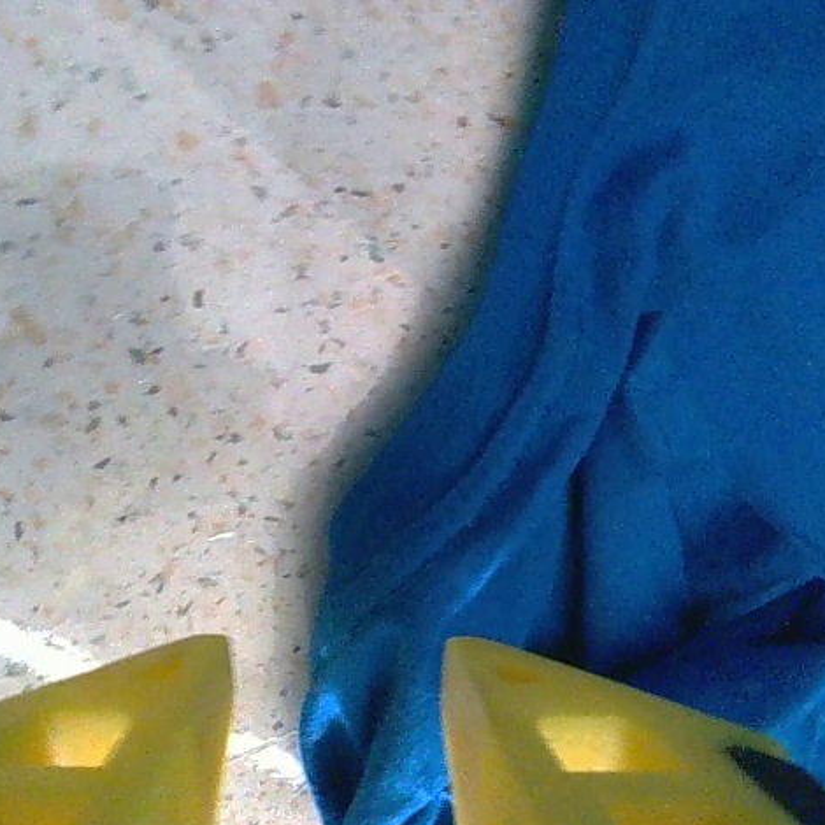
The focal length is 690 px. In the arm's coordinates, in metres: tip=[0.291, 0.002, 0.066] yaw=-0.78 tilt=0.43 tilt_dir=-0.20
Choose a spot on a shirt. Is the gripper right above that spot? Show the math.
Shirt: pixel (487, 439)
Going straight down, the gripper lands at: (243, 523)
Error right in the image ~ 0.049 m
Error up in the image ~ 0.017 m
Image right, in the arm's axes = (cos(yaw), sin(yaw)) = (cos(-0.78), sin(-0.78)) = (0.711, -0.703)
Image up, in the arm's axes = (-sin(yaw), cos(yaw)) = (0.703, 0.711)
Move = error right * image right + error up * image up = 0.049 * (0.711, -0.703) + 0.017 * (0.703, 0.711) = (0.047, -0.022) m
New position = tip + move = (0.291, 0.002) + (0.047, -0.022) = (0.338, -0.020) m
Length of the move = sqrt(0.047**2 + (-0.022)**2) = 0.052 m
Lined up (within 0.02 m)? 0.052 >= 0.02, so no
